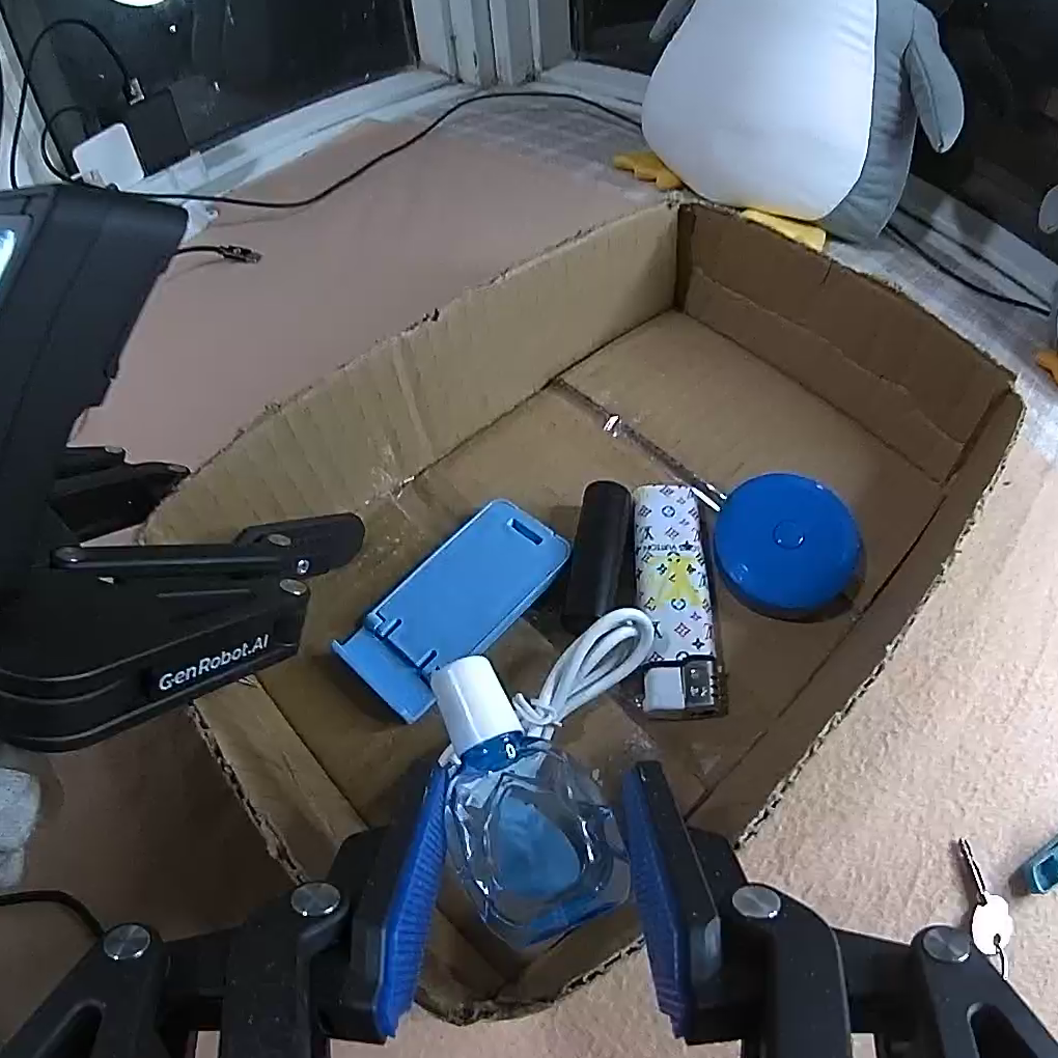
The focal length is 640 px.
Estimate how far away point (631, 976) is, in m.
0.160
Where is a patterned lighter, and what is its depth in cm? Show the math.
Position in the image: (671, 601)
Edges: (636, 604), (714, 598)
Size in the image = sqrt((714 - 636)^2 + (604 - 598)^2) = 78 px
Actual size ≈ 2.5 cm
Distance = focal length * actual size / size in the image = 640 * 2.5 / 78 = 20.5 cm
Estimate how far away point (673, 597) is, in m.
0.195
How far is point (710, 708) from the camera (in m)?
0.182
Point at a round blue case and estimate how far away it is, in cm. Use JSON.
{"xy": [786, 541], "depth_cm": 19.5}
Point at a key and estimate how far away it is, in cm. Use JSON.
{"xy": [989, 915], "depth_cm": 15.4}
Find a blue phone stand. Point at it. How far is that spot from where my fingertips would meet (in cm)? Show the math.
Where the fingertips would meet: at (539, 791), depth ≈ 12.9 cm
Blue phone stand: at (464, 589), depth ≈ 20.3 cm
Ahead = object depth - fingertip depth = 20.3 - 12.9 = 7.4 cm
Right of the fingertips ≈ -2.3 cm
Down from the fingertips ≈ -4.4 cm
Total distance = sqrt(ahead^2 + right^2 + down^2) = sqrt(7.4^2 + (-2.3)^2 + (-4.4)^2) = 8.9 cm
